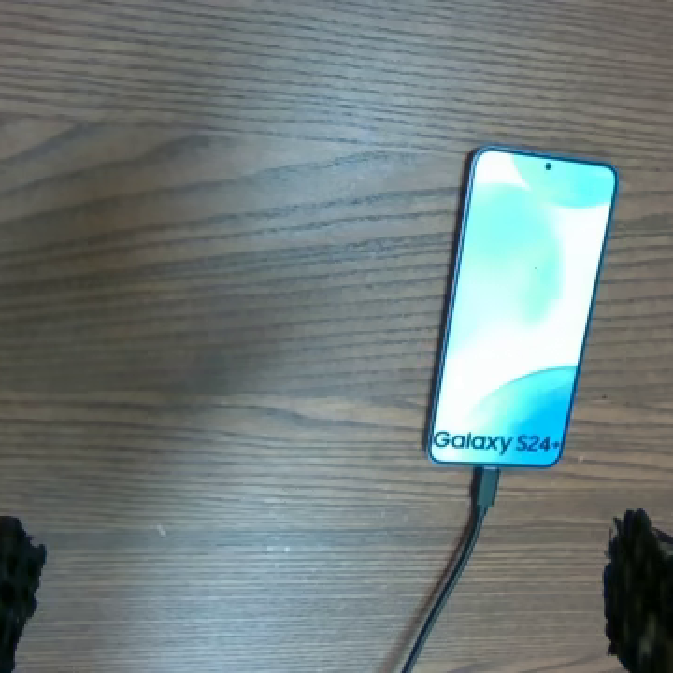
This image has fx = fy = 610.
Q: Is the phone at (537, 214) left or right of the robot hand?
A: It's right for the phone at (537, 214).
Q: How far does the hand need to go straight ahead to be even with the phone at (537, 214)?
A: Approximately 21.6 cm.
